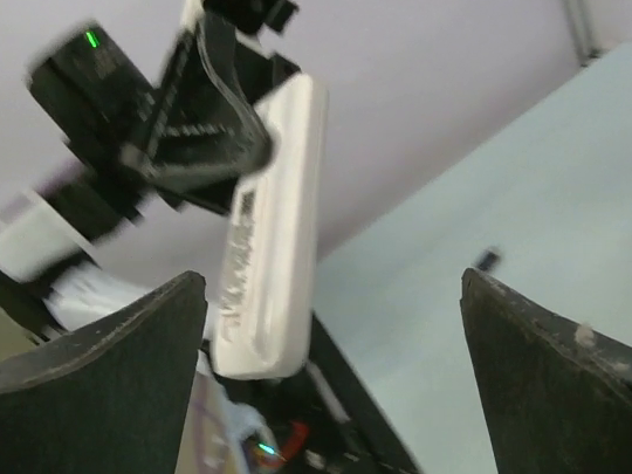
depth reading for the surface at (343, 42) (centimetres): 75.3
the surface at (139, 189) depth from viewpoint (centimetres): 36.1
depth of the surface at (461, 81) (centimetres): 84.3
range the surface at (464, 252) to the surface at (571, 116) (centimetres): 29.4
the surface at (464, 252) distance from viewpoint (centimetres): 63.2
